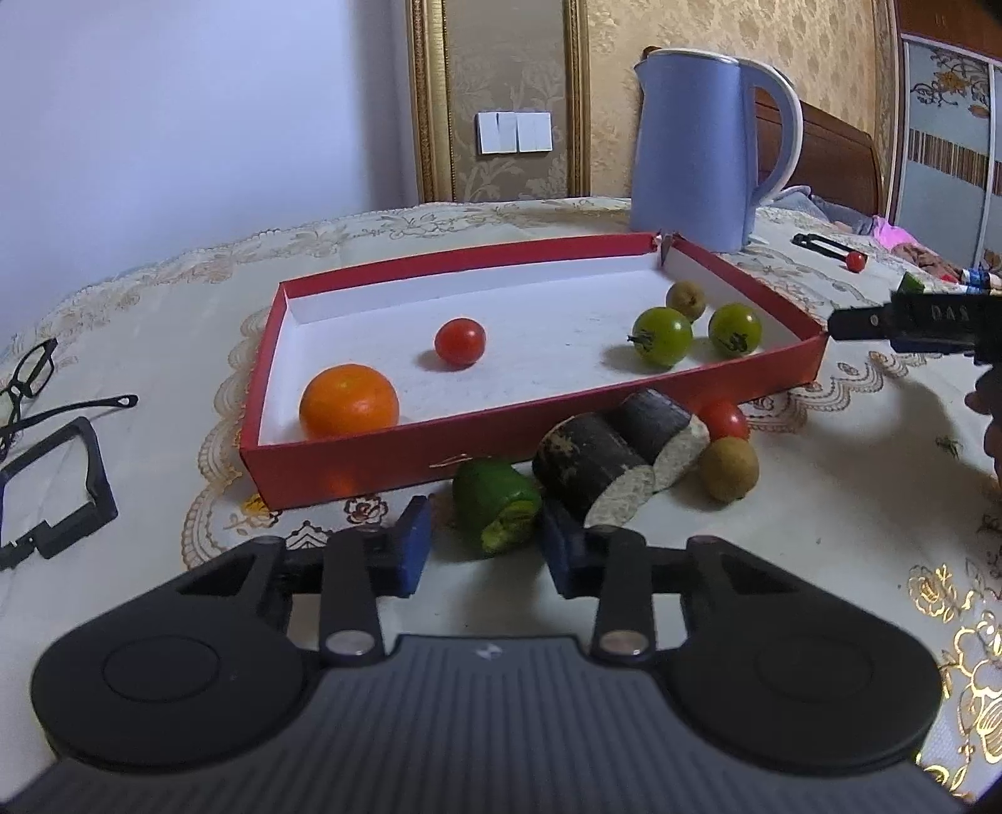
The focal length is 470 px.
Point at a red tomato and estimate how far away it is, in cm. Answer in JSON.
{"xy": [461, 340], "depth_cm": 24.3}
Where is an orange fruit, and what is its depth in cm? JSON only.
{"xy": [349, 399], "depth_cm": 18.0}
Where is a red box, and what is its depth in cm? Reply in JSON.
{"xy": [555, 306], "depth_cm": 31.6}
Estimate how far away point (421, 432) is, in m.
0.17
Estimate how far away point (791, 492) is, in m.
0.17
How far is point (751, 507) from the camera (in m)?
0.17
